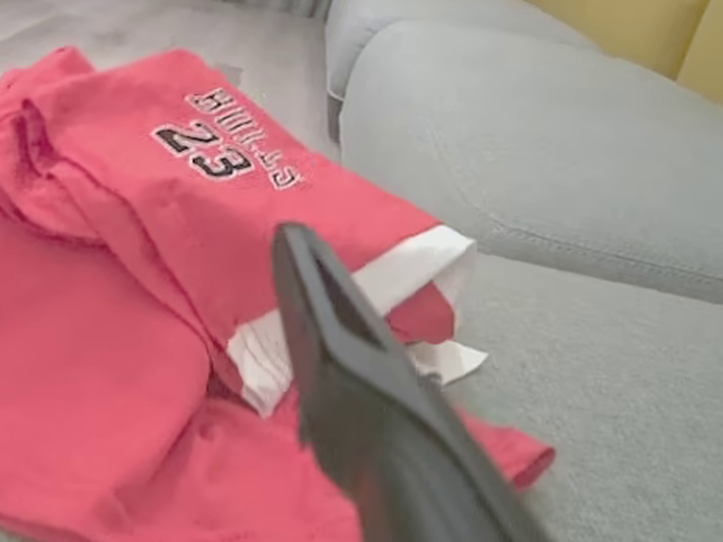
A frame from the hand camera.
Q: depth of pixel (515, 66) relative to pixel (39, 110), how much more
No need to be exact. Answer in a sentence.
A: Relative to pixel (39, 110), pixel (515, 66) is further back by 97 centimetres.
Q: which one is more distant pixel (670, 221) or pixel (2, 519)
Answer in a sentence.
A: Given pixel (670, 221) and pixel (2, 519), the farther one from the lens is pixel (670, 221).
Q: depth of pixel (273, 85)
No need to be exact. Answer in a sentence.
A: From where the picture was taken, pixel (273, 85) is about 224 centimetres away.
Q: What distance separates pixel (670, 221) from pixel (39, 110)? No need to be exact. Answer in a sentence.
A: The 3D distance between pixel (670, 221) and pixel (39, 110) comes to 62 centimetres.
Q: Compute the depth difference, pixel (538, 210) minus pixel (7, 182). No need to be exact. Answer in a sentence.
A: Relative to the camera, pixel (538, 210) is deeper than pixel (7, 182) by 48 centimetres.
Q: Roughly how far is pixel (538, 210) from pixel (7, 182) in the actual scene? No need to be exact. Tell me briefly.
A: Straight-line distance, pixel (538, 210) to pixel (7, 182): 55 centimetres.
